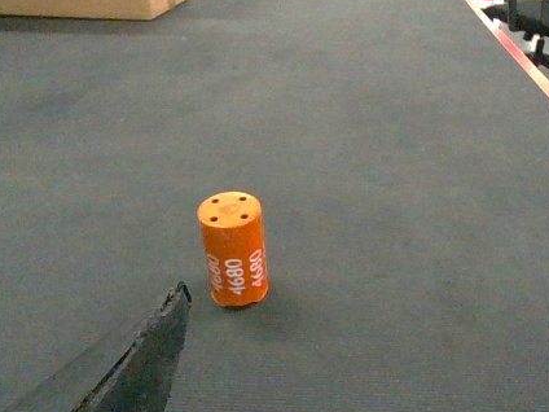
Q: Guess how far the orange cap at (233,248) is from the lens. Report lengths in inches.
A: The orange cap at (233,248) sits about 14.8 in away.
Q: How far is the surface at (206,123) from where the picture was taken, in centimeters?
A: Roughly 71.6 cm from the viewpoint.
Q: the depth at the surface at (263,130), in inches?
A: About 27.1 in.
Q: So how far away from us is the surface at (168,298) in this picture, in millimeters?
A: Depth: 100 mm.
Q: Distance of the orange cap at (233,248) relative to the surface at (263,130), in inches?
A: About 13.4 in apart.
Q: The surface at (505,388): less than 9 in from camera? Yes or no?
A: No
